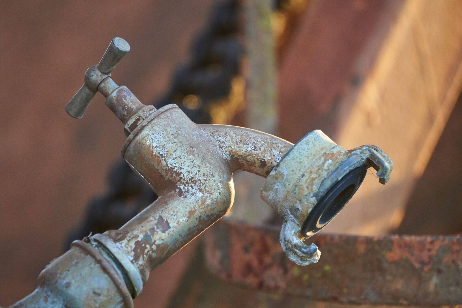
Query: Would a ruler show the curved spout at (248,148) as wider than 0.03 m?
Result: no
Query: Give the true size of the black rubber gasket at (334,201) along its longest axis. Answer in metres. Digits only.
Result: 0.034
